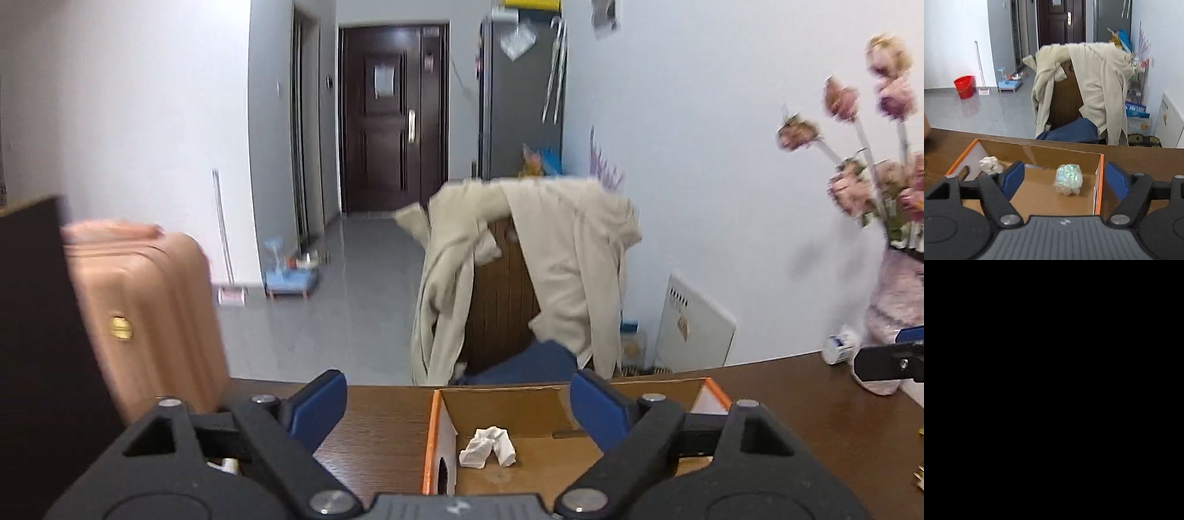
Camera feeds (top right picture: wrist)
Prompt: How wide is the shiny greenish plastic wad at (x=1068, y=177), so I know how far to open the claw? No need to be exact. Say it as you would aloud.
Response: Six centimetres

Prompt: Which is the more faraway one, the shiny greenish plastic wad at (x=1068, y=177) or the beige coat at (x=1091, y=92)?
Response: The beige coat

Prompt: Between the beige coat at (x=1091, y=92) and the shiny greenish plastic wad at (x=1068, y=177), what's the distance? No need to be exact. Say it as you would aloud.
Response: Sixty-four centimetres

